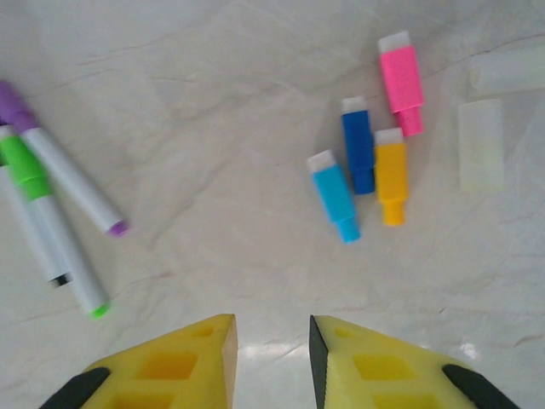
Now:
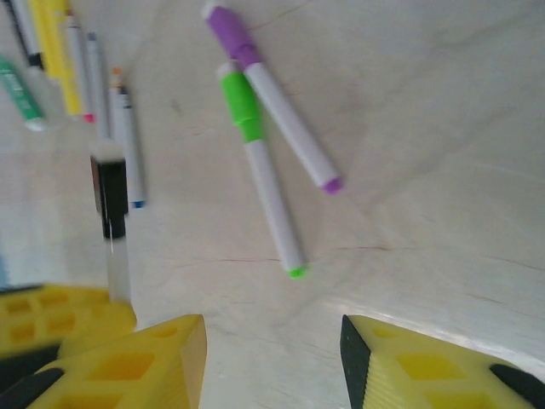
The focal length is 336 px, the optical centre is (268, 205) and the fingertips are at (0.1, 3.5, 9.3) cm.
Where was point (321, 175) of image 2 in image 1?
[107, 221]
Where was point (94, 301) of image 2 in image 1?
out of view
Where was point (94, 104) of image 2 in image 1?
out of view
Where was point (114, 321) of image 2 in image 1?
out of view
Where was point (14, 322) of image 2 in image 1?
out of view
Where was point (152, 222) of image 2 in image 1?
out of view
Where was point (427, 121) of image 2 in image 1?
[179, 172]
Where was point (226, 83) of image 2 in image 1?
[3, 146]
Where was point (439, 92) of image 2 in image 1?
[184, 151]
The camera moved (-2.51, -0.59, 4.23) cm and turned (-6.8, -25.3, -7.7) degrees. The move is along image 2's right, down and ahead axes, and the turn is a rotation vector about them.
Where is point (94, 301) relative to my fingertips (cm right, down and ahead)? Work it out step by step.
Same point in image 1: out of view, so can't triangulate
Depth ~ 14.7 cm
Right of the camera = (x - centre x) * depth / focal length = (94 - 268) * 14.7 / 336 = -7.6 cm
Down from the camera = (y - centre y) * depth / focal length = (301 - 205) * 14.7 / 336 = 4.2 cm
Offset = (right, down, depth) - fingertips = (-7.6, 4.2, 14.7) - (0.1, 3.5, 9.3) = (-7.7, 0.7, 5.4) cm
Would the fingertips close on that exact spot? no
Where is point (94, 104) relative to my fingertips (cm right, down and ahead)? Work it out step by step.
Same point in image 1: out of view, so can't triangulate
Depth ~ 26.1 cm
Right of the camera ~ -13.6 cm
Down from the camera ~ -8.0 cm
Offset = (right, down, depth) - fingertips = (-13.6, -8.0, 26.1) - (0.1, 3.5, 9.3) = (-13.7, -11.5, 16.8) cm
Would the fingertips close on that exact spot? no
